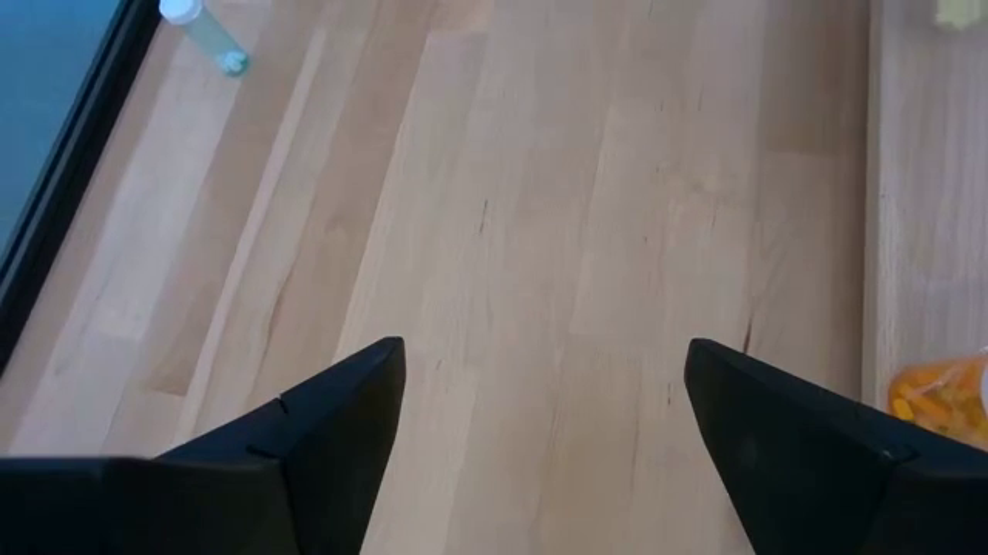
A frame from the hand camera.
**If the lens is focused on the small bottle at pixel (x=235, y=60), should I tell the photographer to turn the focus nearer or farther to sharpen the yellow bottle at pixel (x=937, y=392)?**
nearer

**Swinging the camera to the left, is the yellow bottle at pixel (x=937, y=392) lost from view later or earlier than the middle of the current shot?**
earlier

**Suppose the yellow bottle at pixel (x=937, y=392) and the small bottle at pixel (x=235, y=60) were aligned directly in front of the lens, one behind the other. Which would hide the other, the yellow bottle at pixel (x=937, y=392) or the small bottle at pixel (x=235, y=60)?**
the yellow bottle

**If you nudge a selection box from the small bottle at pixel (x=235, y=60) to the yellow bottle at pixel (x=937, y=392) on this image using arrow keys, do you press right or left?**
right

